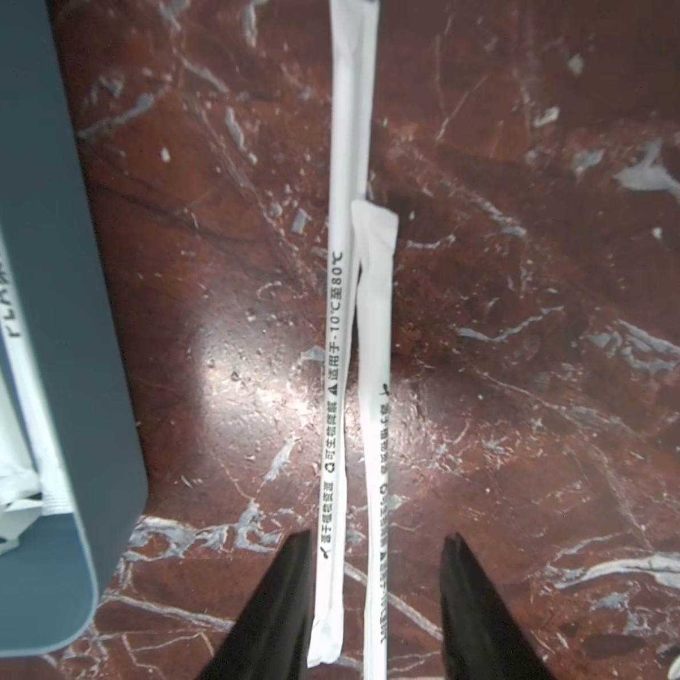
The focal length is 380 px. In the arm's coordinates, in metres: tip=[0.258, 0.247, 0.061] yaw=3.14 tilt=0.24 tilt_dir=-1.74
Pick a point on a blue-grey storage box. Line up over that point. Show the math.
Blue-grey storage box: pixel (13, 605)
Spot straight below the gripper: (371, 445)
Offset right in the picture ≈ -0.116 m
Offset up in the picture ≈ -0.037 m
Picture right, in the arm's axes = (cos(yaw), sin(yaw)) = (cos(3.14), sin(3.14)) = (-1.000, 0.002)
Picture up, in the arm's axes = (-sin(yaw), cos(yaw)) = (-0.002, -1.000)
Move = offset right × picture right + offset up × picture up = -0.116 × (-1.000, 0.002) + (-0.037) × (-0.002, -1.000) = (0.116, 0.037) m
Goal = tip + move = (0.258, 0.247) + (0.116, 0.037) = (0.374, 0.284) m
Length of the move = √(0.116² + 0.037²) = 0.122 m
Already lined up (within 0.02 m)? 0.122 ≥ 0.02, so no
